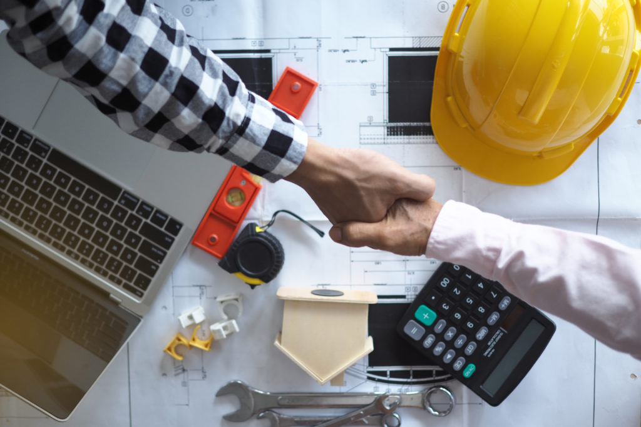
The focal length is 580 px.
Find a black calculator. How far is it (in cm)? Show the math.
Pixel: (476, 330)
Edges: (417, 296), (532, 365)
Size in the image = √((532 − 417)² + (365 − 296)²) = 134 px
Real size ≈ 14.4 cm
Depth = focal length × real size ÷ size in the image = 580 × 14.4 ÷ 134 = 62.3 cm
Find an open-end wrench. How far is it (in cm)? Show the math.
Pixel: (318, 399)
Edges: (216, 396), (454, 401)
Size in the image = √((454 − 216)² + (401 − 396)²) = 238 px
Real size ≈ 26.3 cm
Depth = focal length × real size ÷ size in the image = 580 × 26.3 ÷ 238 = 64.1 cm
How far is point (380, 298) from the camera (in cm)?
64.5
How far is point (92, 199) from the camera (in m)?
0.599
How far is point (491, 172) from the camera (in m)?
0.638
